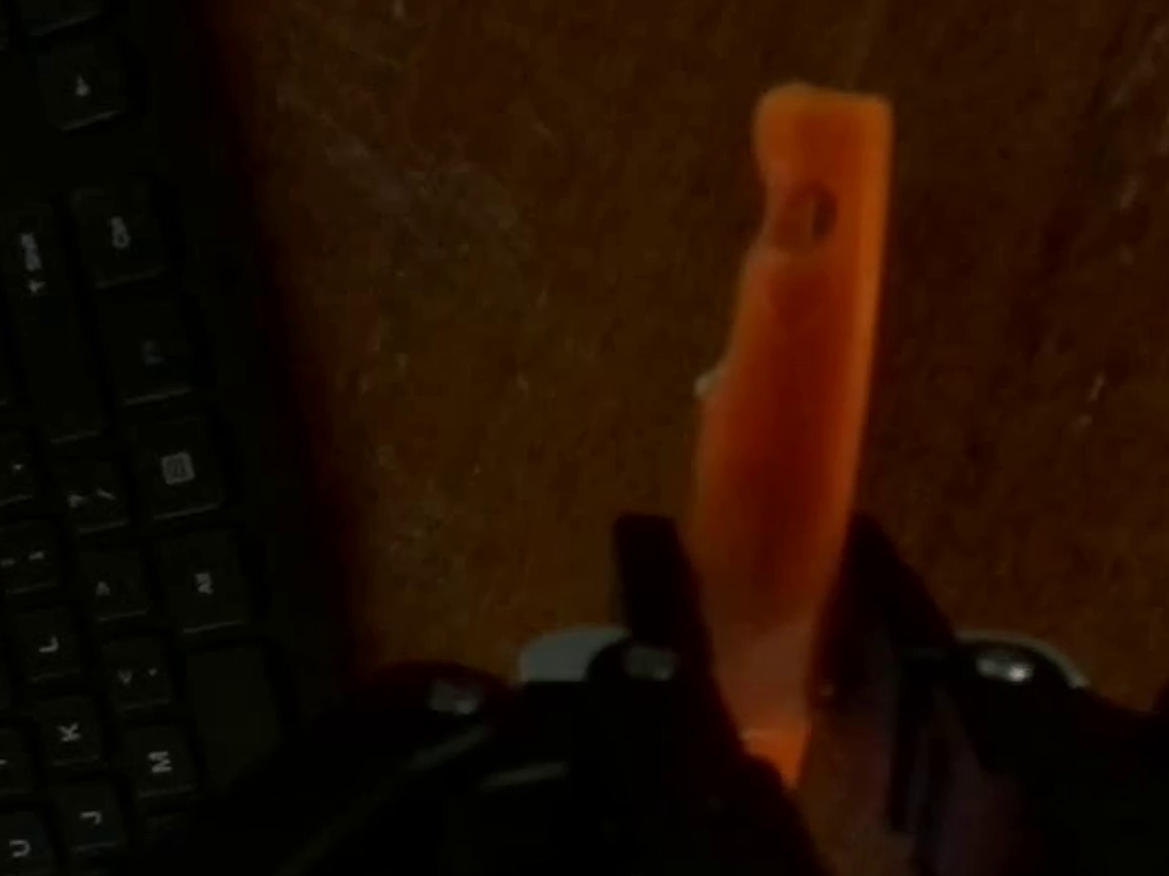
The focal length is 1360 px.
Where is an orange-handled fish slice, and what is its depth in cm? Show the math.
Location: (791, 378)
Opposite edges: (702, 421), (860, 443)
Size in pixels = sqrt((860 - 702)^2 + (443 - 421)^2) = 160 px
True size: about 1.8 cm
Depth = focal length * true size / size in pixels = 1360 * 1.8 / 160 = 15.3 cm
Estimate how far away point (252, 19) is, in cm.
27.1
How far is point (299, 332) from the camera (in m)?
0.28
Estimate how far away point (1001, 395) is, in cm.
23.6
